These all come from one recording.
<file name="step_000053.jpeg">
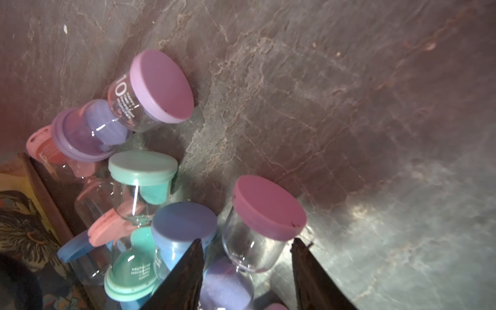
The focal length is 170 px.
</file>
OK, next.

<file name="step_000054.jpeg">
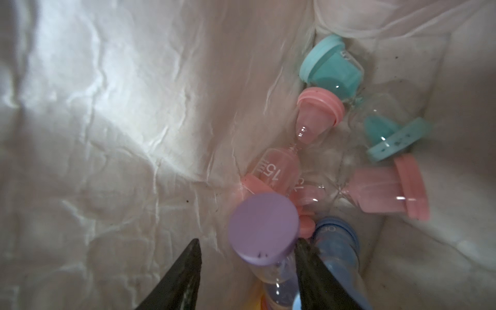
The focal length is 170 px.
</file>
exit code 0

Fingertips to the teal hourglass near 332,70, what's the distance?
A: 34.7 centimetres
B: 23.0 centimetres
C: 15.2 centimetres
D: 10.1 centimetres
C
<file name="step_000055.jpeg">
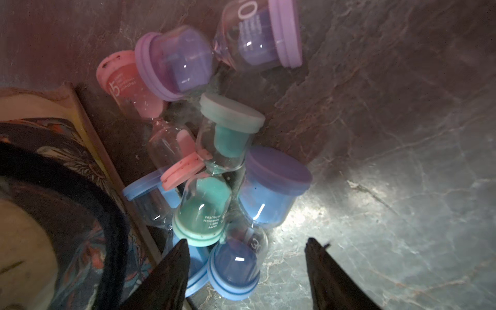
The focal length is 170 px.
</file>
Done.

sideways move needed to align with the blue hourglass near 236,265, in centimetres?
0.7 centimetres to the left
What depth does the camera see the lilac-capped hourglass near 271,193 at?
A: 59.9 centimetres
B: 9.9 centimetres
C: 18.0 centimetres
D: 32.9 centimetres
B
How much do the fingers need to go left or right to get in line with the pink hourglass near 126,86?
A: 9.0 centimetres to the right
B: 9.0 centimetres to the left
B
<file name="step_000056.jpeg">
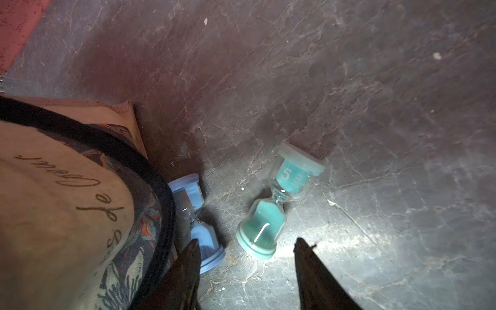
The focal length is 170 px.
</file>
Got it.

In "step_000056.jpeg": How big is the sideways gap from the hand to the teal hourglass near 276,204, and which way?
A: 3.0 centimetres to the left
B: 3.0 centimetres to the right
B
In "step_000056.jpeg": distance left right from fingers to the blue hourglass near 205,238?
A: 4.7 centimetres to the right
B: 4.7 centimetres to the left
B
